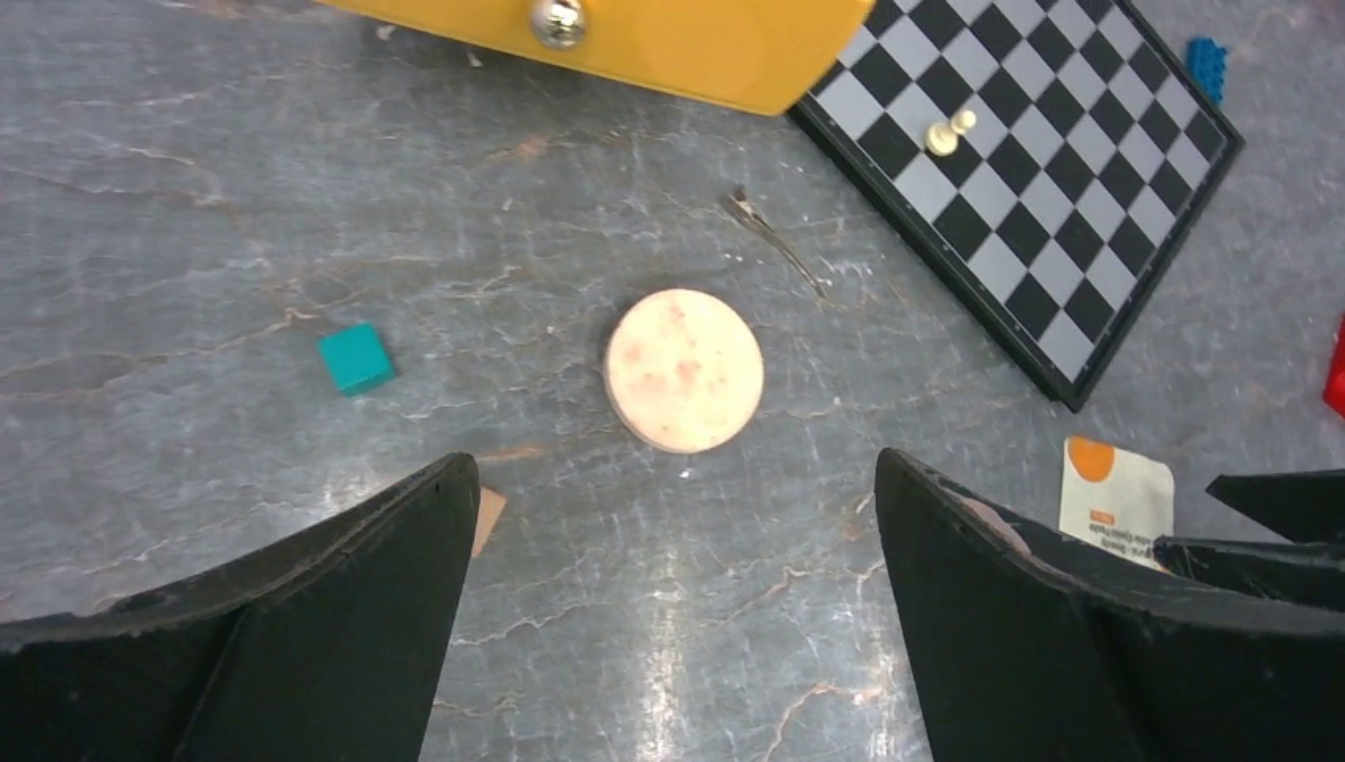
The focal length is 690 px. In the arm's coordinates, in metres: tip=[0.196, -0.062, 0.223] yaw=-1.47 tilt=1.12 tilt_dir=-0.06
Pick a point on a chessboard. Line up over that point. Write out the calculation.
Chessboard: pixel (1049, 215)
Spot straight below the gripper: (548, 505)
Offset right in the image ≈ 0.329 m
Offset up in the image ≈ 0.196 m
Image right, in the arm's axes = (cos(yaw), sin(yaw)) = (cos(-1.47), sin(-1.47)) = (0.101, -0.995)
Image up, in the arm's axes = (-sin(yaw), cos(yaw)) = (0.995, 0.101)
Move = offset right × image right + offset up × image up = 0.329 × (0.101, -0.995) + 0.196 × (0.995, 0.101) = (0.228, -0.308) m
Target = tip + move = (0.196, -0.062) + (0.228, -0.308) = (0.424, -0.370) m
Length of the move = √(0.228² + (-0.308)²) = 0.383 m
Lined up before the move (within 0.02 m)? 0.383 ≥ 0.02, so no
